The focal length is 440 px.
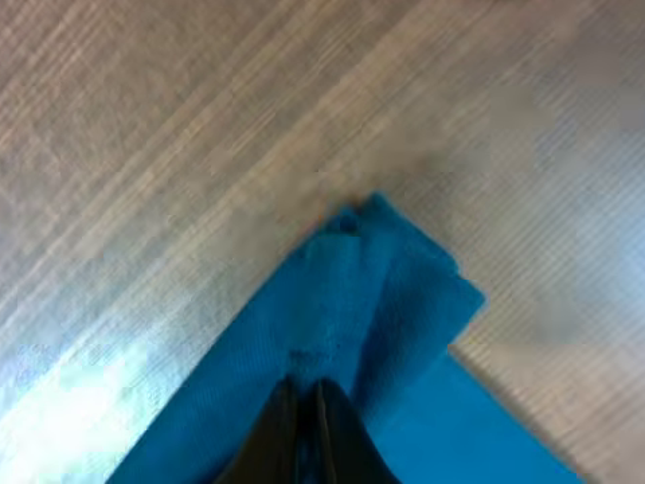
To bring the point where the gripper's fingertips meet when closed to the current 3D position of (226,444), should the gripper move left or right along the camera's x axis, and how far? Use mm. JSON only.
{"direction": "left", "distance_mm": 28}

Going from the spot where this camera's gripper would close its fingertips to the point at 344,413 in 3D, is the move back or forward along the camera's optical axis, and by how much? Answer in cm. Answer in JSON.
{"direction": "back", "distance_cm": 2.0}

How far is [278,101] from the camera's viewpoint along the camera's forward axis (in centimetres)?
12.9

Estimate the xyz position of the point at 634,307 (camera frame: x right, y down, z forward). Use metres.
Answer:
(0.093, 0.019, 0.130)

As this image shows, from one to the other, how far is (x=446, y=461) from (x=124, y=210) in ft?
0.418

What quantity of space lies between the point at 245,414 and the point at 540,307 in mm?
96

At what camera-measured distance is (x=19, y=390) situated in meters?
0.144

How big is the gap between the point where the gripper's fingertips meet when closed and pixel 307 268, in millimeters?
43

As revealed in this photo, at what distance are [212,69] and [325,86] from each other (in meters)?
0.034

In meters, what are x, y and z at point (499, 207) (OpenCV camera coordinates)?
(0.052, -0.010, 0.129)

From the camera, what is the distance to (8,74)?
0.434 feet

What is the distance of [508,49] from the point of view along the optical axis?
0.409 ft

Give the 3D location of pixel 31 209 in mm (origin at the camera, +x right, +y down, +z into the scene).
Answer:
(-93, -11, 137)

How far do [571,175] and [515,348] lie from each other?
0.177ft

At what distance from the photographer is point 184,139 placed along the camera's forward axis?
132 millimetres

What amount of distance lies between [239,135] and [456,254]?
0.243 ft

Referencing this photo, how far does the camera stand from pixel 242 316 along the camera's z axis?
0.135 meters

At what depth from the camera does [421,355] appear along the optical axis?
0.128 m

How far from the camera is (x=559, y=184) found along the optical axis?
0.128 metres

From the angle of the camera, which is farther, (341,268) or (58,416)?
(58,416)

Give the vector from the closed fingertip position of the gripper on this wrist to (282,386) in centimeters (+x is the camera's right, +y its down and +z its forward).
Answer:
(-0.6, -0.6, -0.9)

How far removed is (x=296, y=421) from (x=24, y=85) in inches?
5.21

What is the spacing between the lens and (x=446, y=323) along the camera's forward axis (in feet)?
0.420
